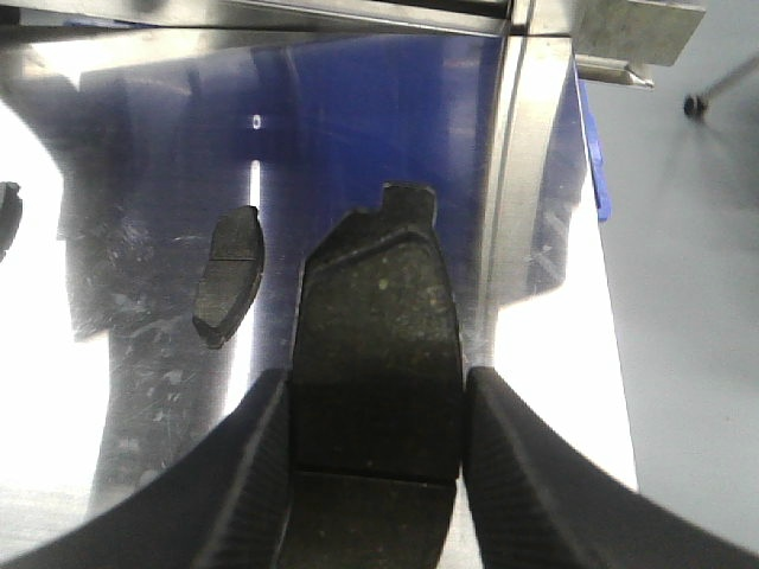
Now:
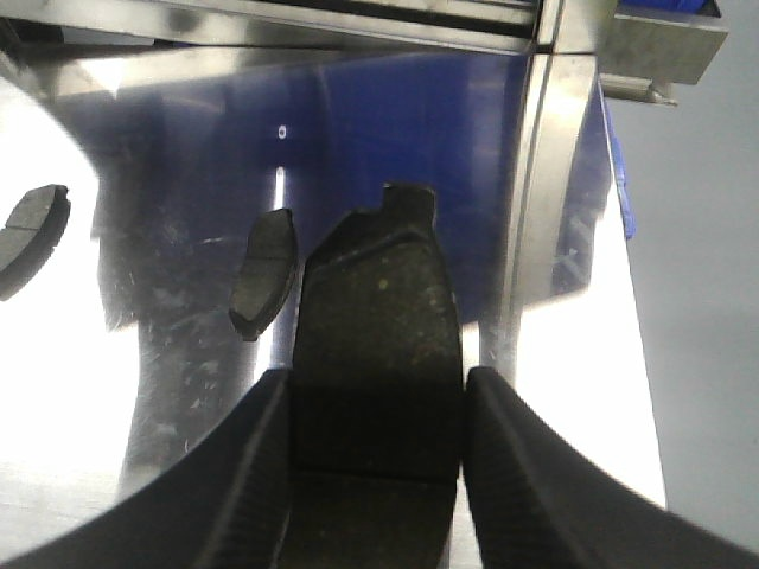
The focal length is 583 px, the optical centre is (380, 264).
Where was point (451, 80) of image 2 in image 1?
[424, 64]
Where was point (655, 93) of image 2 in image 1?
[631, 74]
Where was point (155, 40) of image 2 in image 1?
[115, 22]
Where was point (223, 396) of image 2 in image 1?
[187, 408]
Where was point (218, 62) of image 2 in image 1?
[181, 45]
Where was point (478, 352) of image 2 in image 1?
hidden
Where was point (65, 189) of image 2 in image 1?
[17, 186]
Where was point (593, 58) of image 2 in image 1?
[568, 40]
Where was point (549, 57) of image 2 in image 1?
[524, 39]
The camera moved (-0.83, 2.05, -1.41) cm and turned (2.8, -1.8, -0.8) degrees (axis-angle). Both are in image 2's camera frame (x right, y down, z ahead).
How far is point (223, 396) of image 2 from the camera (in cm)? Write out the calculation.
Same point in image 1: (187, 408)
Lens distortion: small
Without the rotation = (187, 408) rotated by (-2.8, 1.8, 0.8) degrees = (203, 434)
Parallax in y = 434 - 396 = 38 px
Pixels from centre = 434 - 264 = 170 px
Depth = (focal length · move down - pixels from centre · move ahead) / parallax = (583 · 2.05 - 170 · (-1.41)) / 38 = (1195.15 - (-239.7)) / 38 = 1434.85 / 38 = 37.8 cm
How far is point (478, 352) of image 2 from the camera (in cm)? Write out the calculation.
Same point in image 1: hidden, so can't triangulate
Estimated depth ≈ 38.8 cm
